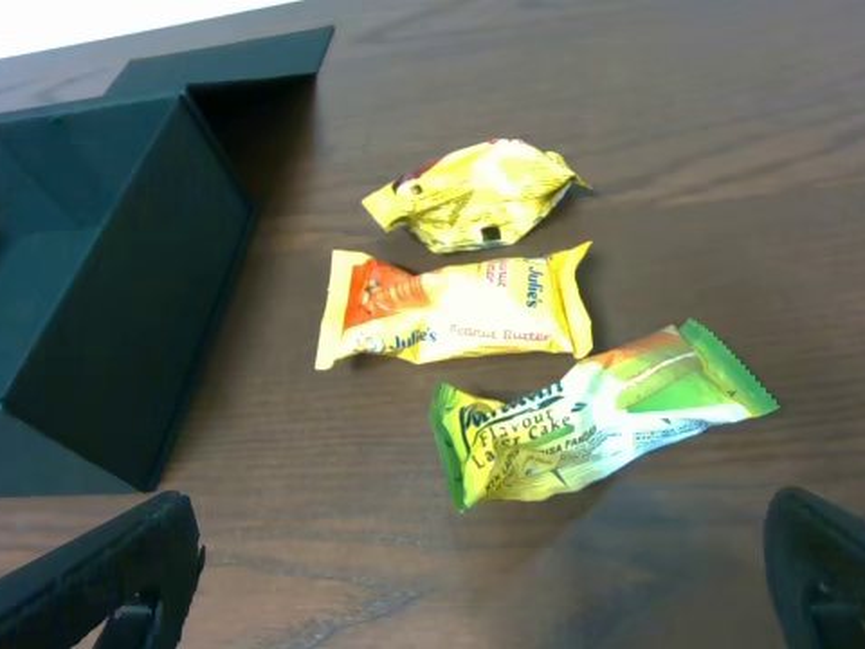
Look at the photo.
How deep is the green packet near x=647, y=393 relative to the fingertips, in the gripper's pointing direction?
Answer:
10.8 cm
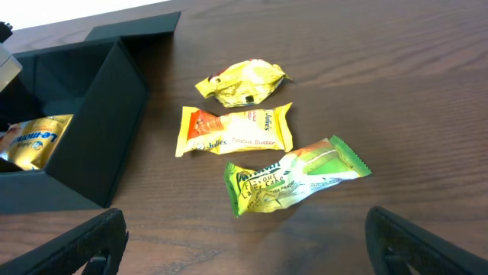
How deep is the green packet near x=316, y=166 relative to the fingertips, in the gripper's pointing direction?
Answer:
10.8 cm
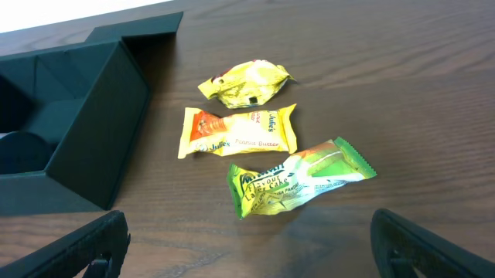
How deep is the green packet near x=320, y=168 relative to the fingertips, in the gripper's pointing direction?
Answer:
10.8 cm
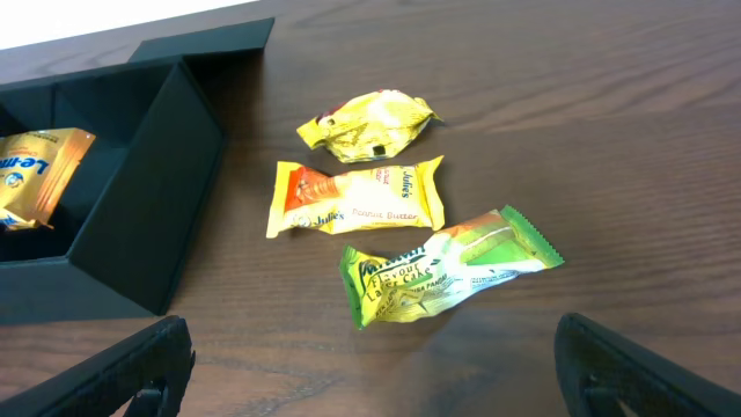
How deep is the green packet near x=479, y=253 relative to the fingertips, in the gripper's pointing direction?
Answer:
10.8 cm
